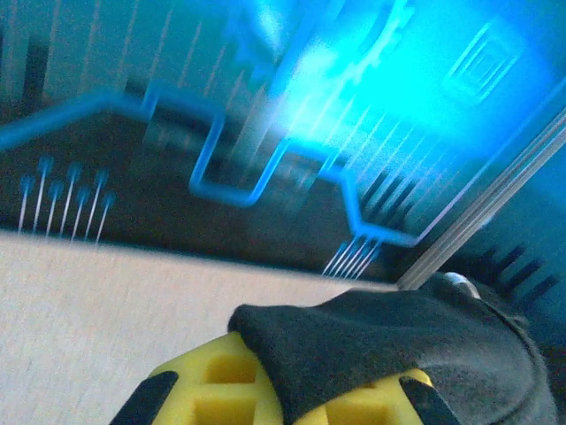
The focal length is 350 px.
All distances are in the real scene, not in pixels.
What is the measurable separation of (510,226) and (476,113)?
29.1cm

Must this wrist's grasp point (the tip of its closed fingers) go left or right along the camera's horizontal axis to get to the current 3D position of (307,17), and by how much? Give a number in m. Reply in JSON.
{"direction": "right", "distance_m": 0.032}

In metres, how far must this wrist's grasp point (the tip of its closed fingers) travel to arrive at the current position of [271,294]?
0.615

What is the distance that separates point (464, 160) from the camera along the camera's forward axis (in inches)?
28.88

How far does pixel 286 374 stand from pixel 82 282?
1.804 ft

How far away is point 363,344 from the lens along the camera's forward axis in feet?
0.241

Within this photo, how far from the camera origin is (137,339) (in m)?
0.489

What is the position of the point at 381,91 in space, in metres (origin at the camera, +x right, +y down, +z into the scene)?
(0.164, -0.200, 0.571)

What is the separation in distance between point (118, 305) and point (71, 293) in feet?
0.220

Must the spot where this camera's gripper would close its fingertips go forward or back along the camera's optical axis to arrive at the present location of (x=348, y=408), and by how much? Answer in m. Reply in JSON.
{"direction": "back", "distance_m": 0.035}

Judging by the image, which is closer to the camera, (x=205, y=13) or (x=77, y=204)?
(x=205, y=13)

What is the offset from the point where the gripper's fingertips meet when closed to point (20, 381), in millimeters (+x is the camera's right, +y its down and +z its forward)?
(-299, 157, 294)

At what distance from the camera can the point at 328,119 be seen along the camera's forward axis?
577 millimetres

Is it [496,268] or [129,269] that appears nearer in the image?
[129,269]

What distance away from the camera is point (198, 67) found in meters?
0.467

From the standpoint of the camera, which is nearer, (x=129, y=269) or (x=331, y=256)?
(x=129, y=269)

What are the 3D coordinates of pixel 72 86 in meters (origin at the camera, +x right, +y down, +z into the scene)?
(-0.270, -0.161, 0.436)

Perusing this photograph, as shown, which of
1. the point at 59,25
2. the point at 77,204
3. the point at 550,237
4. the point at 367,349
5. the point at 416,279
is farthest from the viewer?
the point at 416,279

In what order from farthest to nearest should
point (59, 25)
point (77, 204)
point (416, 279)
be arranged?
1. point (416, 279)
2. point (77, 204)
3. point (59, 25)

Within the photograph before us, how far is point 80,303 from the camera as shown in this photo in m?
0.489

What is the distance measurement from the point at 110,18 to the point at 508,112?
0.712 m

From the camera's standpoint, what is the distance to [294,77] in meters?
0.515

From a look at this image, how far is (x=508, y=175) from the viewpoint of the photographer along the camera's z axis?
779 millimetres

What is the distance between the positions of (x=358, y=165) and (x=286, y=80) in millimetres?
229

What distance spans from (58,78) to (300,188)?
406 mm

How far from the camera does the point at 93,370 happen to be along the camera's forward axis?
16.97 inches

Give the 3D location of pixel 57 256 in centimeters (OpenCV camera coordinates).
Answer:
(-34.9, 6.9, 52.9)
